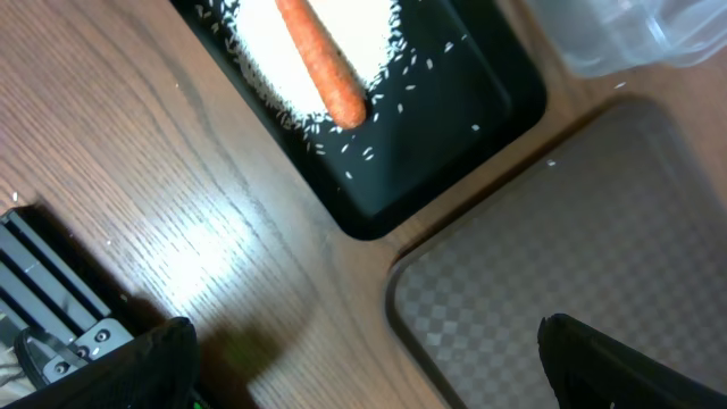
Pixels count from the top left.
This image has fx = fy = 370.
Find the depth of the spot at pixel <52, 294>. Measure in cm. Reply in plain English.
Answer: In this image, the depth of the spot at pixel <52, 294> is roughly 27.8 cm.
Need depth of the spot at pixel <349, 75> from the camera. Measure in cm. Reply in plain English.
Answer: In this image, the depth of the spot at pixel <349, 75> is roughly 27.6 cm.
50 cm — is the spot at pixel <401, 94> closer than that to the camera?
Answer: Yes
